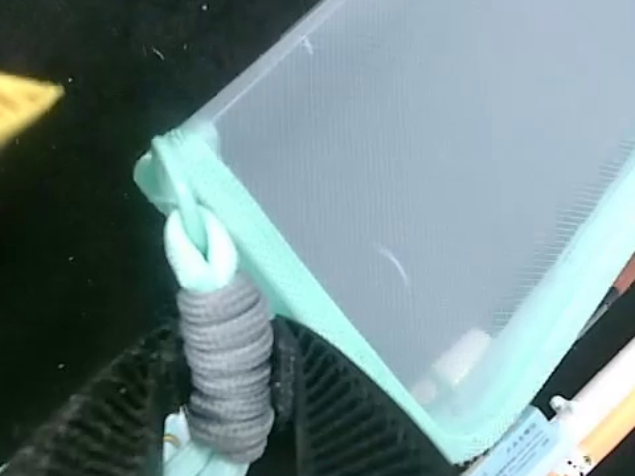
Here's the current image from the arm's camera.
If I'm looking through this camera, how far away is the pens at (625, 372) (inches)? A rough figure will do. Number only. 9
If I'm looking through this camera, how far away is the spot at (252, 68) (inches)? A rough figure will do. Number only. 8
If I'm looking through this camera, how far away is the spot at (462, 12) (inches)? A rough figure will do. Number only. 8
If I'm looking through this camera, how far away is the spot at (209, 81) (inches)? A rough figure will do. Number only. 8
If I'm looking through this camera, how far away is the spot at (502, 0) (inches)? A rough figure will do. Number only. 9
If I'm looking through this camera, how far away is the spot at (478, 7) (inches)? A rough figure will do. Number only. 8
